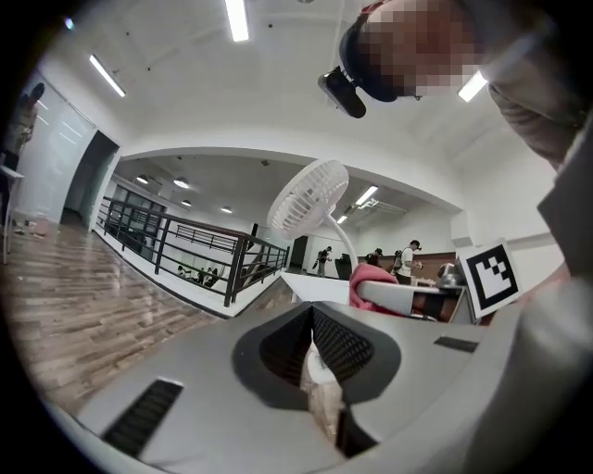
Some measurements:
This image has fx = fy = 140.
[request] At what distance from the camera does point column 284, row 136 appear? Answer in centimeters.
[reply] around 175.2cm
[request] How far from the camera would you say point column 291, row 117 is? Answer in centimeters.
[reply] around 183.1cm
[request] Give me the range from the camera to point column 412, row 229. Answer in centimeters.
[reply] around 337.0cm
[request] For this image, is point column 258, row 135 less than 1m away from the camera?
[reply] no
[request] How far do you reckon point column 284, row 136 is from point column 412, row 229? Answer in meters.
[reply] around 3.840m
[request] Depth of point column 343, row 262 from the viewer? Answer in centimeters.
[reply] around 216.2cm
